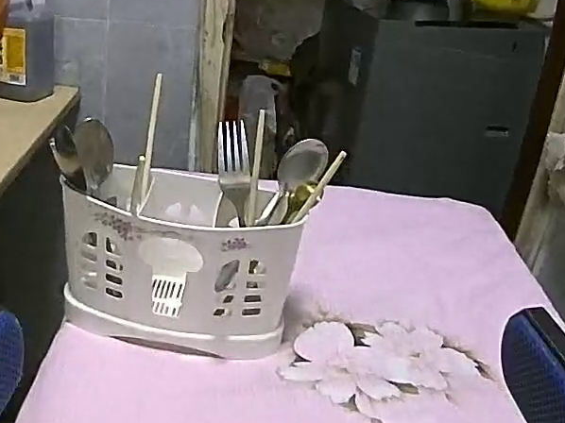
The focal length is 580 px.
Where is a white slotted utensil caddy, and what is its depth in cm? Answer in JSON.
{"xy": [164, 278], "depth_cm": 41.7}
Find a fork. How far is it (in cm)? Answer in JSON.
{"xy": [232, 175], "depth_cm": 45.8}
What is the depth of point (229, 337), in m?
0.443
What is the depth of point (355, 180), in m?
1.466
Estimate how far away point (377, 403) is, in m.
0.409
